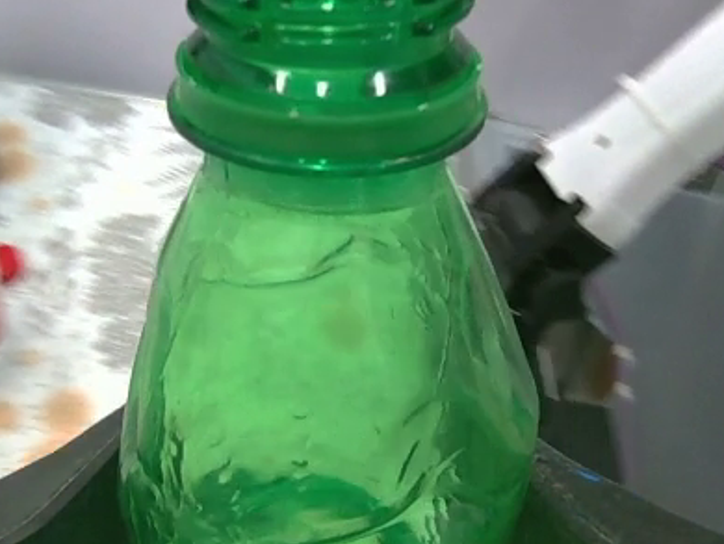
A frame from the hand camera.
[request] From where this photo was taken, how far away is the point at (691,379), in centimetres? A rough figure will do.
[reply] 58 cm
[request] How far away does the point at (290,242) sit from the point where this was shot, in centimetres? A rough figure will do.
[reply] 8 cm
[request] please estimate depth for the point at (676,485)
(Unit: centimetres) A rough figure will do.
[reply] 51 cm
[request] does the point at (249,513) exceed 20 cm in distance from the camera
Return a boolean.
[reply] false
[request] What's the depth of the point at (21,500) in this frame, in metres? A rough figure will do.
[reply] 0.09 m
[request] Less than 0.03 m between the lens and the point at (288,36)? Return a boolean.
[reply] false
